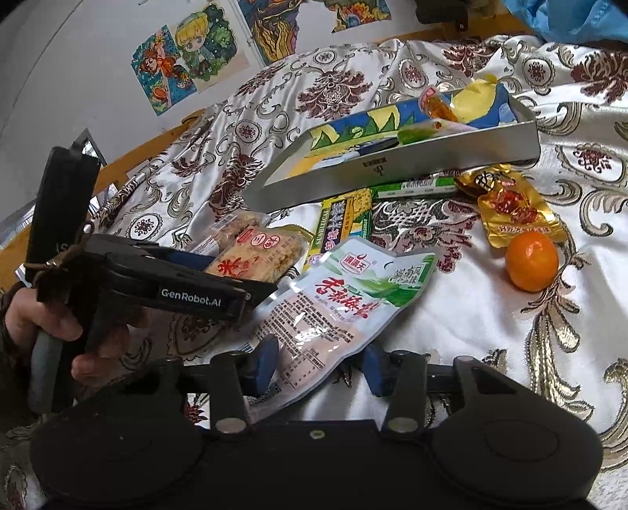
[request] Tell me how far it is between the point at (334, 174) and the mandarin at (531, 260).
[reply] 0.221 meters
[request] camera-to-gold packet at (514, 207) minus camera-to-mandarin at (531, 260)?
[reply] 0.046 meters
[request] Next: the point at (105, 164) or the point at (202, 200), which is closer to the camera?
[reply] the point at (202, 200)
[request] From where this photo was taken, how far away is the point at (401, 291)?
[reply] 0.164 meters
